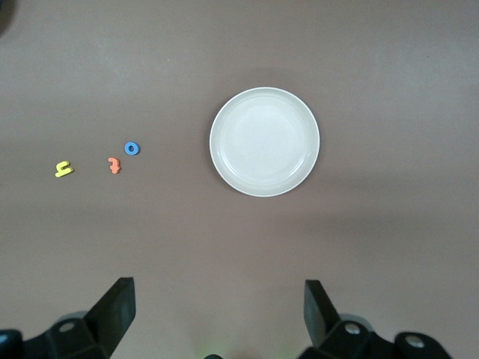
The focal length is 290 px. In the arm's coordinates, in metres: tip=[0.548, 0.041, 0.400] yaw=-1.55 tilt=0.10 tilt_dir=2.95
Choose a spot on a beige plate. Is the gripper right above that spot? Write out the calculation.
Beige plate: at (264, 142)
Spot straight below the gripper: (238, 167)
Offset right in the image ≈ 0.049 m
Offset up in the image ≈ 0.047 m
Image right, in the arm's axes = (cos(yaw), sin(yaw)) = (cos(-1.55), sin(-1.55)) = (0.021, -1.000)
Image up, in the arm's axes = (-sin(yaw), cos(yaw)) = (1.000, 0.021)
Move = offset right × image right + offset up × image up = 0.049 × (0.021, -1.000) + 0.047 × (1.000, 0.021) = (0.048, -0.048) m
Target = tip + move = (0.548, 0.041) + (0.048, -0.048) = (0.596, -0.007) m
Distance to move = √(0.048² + (-0.048)²) = 0.068 m
Lined up (within 0.02 m)? 0.068 ≥ 0.02, so no
